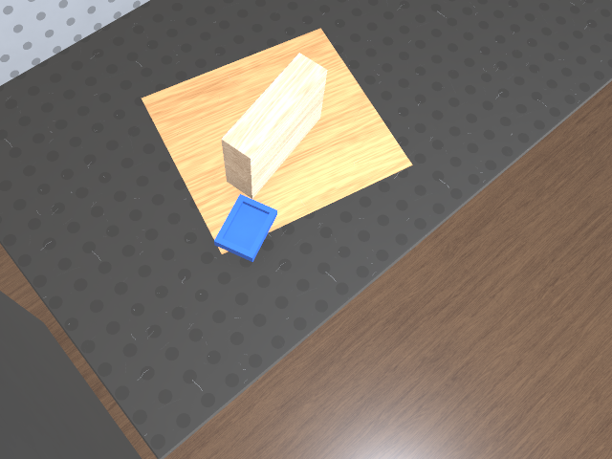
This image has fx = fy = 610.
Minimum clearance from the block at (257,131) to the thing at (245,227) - 0.7 centimeters
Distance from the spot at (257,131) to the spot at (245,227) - 14.4 centimeters
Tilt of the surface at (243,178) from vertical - 0 degrees
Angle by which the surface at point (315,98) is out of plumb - 0 degrees
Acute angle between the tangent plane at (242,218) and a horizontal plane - 1 degree
